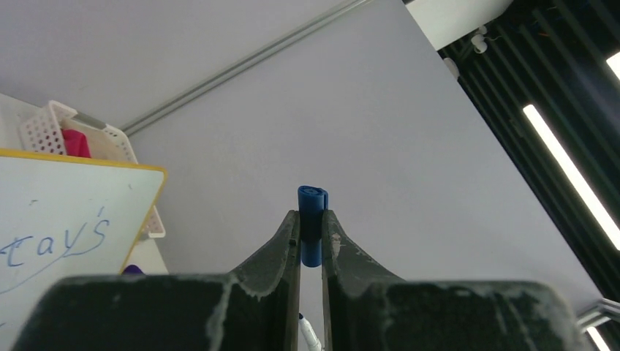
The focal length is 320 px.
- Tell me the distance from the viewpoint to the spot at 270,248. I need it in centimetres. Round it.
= 9
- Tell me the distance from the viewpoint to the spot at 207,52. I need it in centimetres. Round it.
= 82
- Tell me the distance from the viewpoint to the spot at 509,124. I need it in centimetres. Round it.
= 242
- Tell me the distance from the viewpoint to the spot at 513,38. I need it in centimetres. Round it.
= 199
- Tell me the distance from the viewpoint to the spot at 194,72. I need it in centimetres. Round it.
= 87
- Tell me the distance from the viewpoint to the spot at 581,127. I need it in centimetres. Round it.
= 194
